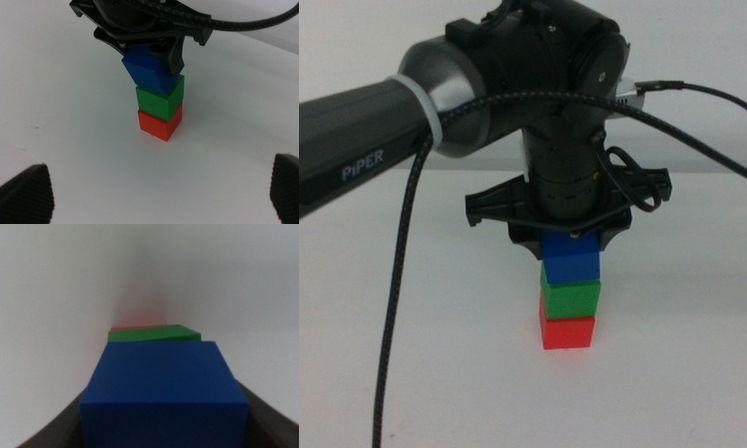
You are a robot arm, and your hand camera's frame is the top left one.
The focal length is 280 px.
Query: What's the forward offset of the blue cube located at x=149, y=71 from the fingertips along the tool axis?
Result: 20.7 centimeters
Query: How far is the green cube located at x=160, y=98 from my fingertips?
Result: 25.4 centimeters
